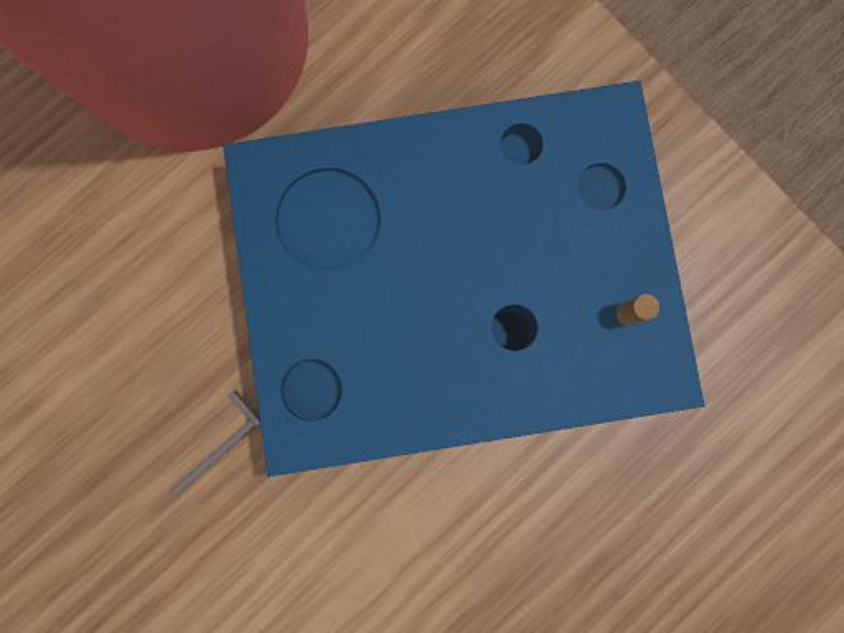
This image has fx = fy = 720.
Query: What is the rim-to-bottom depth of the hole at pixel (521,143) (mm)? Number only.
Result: 13
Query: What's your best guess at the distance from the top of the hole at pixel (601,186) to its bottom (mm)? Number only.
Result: 5
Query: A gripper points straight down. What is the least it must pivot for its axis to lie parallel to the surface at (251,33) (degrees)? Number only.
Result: 2
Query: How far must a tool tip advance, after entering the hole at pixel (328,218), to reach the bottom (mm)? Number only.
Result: 5
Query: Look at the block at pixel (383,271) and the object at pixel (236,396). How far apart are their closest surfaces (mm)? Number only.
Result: 6
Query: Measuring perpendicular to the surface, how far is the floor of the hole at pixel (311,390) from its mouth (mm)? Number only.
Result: 8
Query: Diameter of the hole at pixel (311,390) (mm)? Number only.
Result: 27
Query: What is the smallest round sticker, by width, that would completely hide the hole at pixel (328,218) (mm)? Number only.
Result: 47
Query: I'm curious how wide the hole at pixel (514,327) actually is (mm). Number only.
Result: 21
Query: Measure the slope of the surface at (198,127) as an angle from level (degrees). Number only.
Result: 87
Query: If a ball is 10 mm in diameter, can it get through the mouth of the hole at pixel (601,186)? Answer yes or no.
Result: Yes
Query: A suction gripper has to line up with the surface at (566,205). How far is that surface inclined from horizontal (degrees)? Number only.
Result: 0
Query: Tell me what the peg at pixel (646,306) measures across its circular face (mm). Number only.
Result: 10
